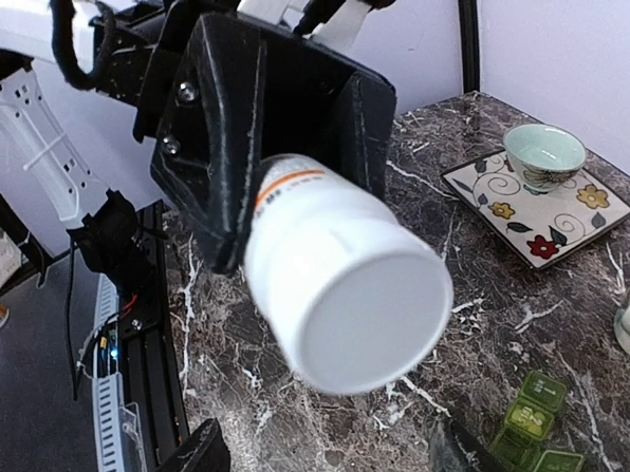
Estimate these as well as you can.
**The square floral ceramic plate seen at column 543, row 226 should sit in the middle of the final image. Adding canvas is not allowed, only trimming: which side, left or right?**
left

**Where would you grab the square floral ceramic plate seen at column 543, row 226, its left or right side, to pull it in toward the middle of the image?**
left

